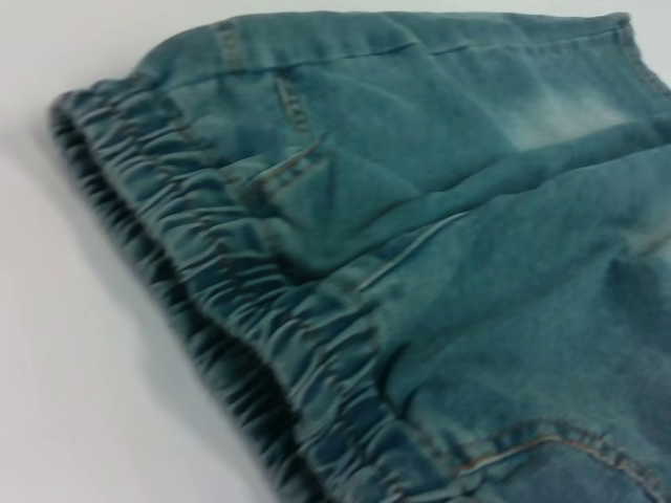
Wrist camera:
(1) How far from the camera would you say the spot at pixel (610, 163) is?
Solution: 347 mm
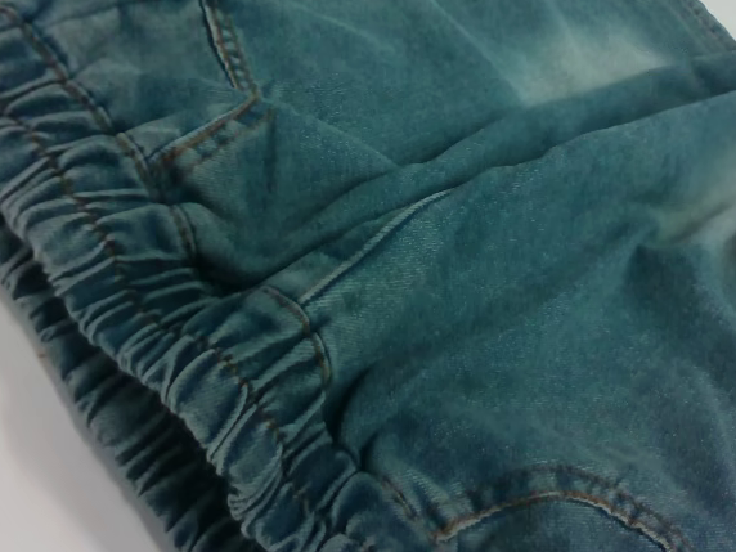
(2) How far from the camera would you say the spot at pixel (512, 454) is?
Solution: 225 mm
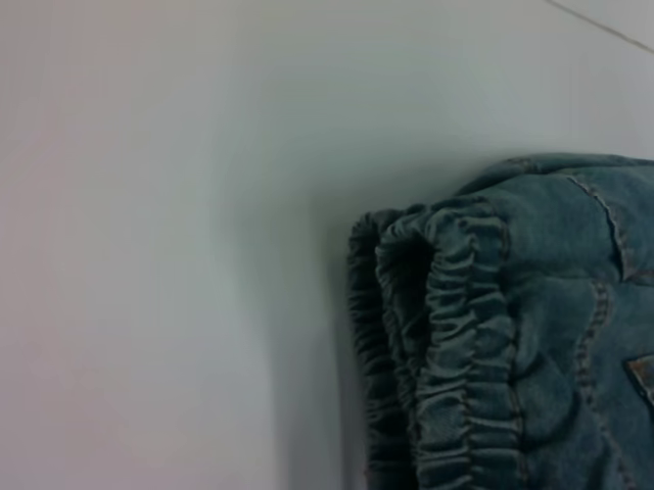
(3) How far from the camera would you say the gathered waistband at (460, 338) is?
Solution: 204 mm
